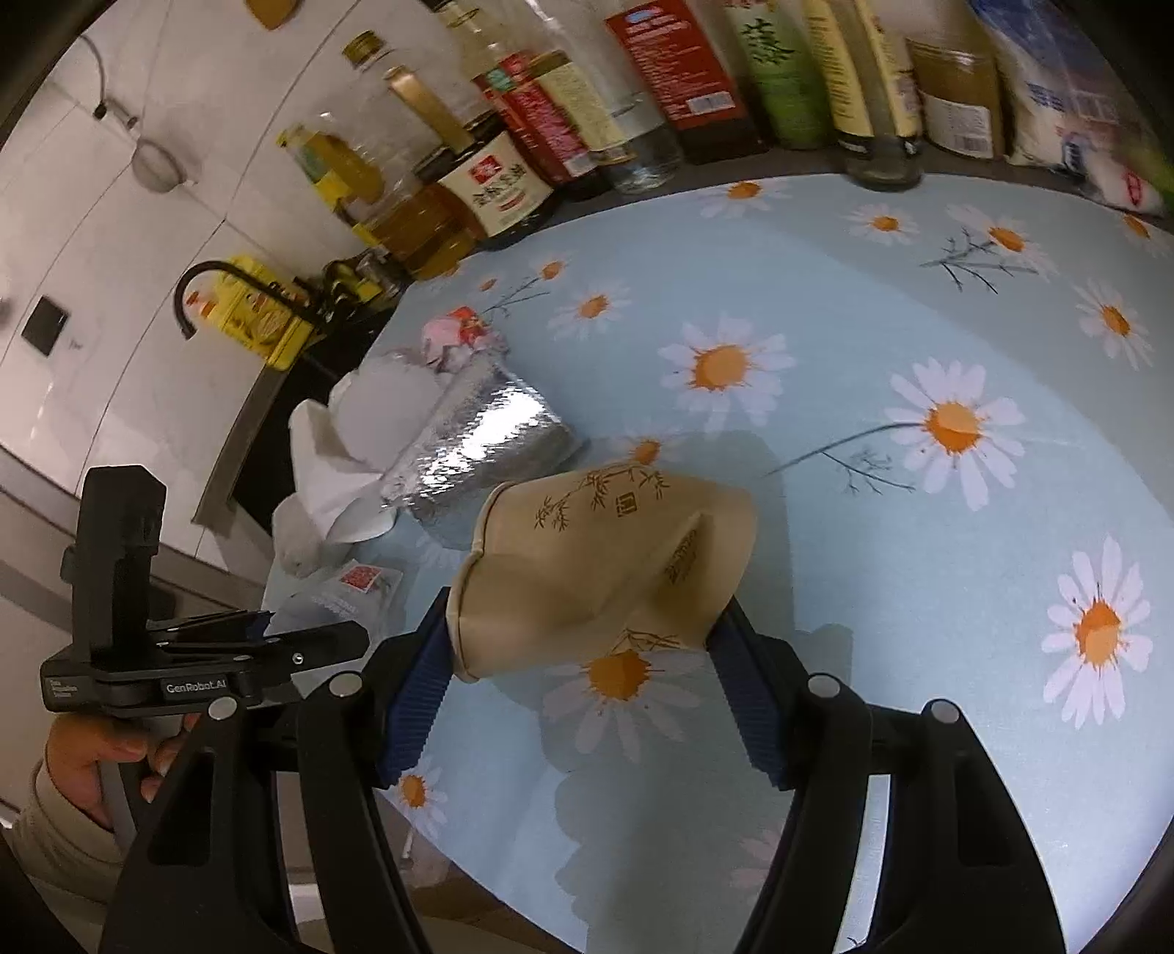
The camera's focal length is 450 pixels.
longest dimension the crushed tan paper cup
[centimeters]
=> 7.8
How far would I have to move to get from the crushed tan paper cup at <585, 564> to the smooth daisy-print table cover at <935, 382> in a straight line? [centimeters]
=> 15.3
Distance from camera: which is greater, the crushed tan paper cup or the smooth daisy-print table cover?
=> smooth daisy-print table cover
